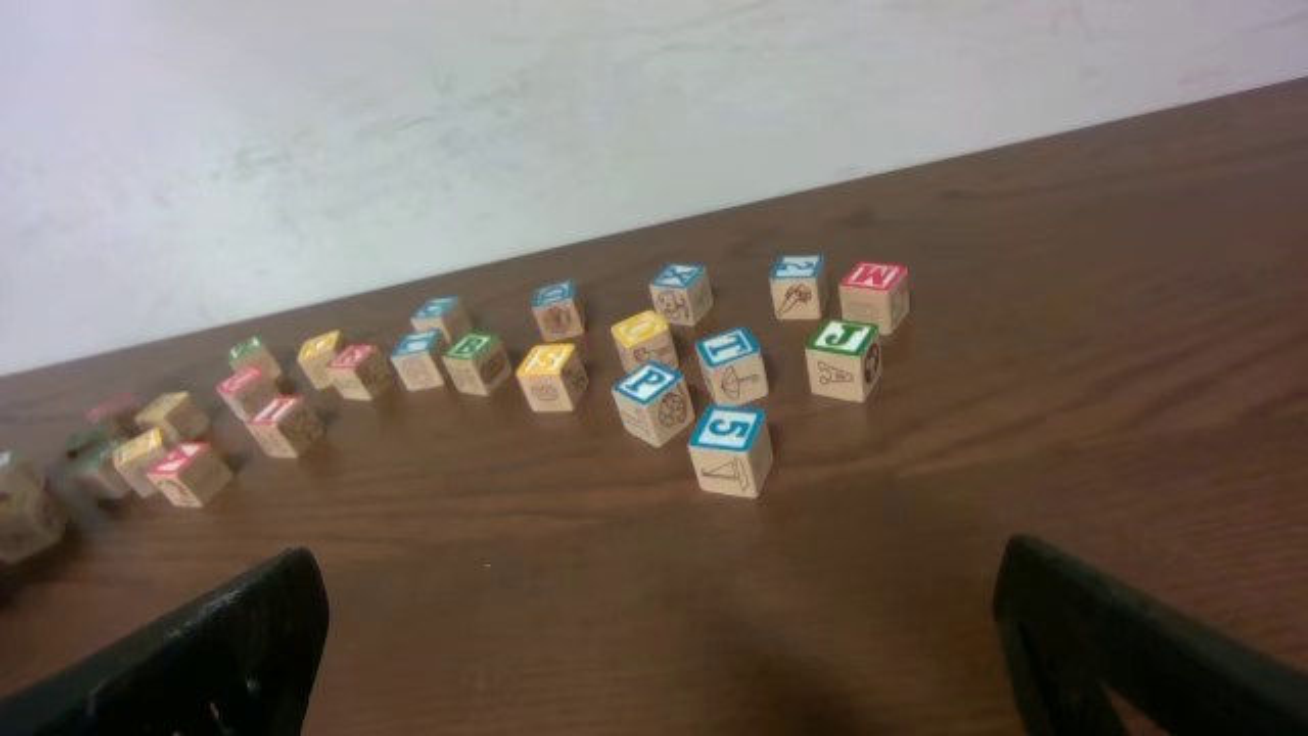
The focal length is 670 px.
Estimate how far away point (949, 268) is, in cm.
43.0
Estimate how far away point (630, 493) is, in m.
0.335
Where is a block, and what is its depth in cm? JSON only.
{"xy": [732, 438], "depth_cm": 30.3}
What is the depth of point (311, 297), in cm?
66.4
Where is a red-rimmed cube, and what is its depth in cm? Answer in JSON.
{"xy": [873, 287], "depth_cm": 37.6}
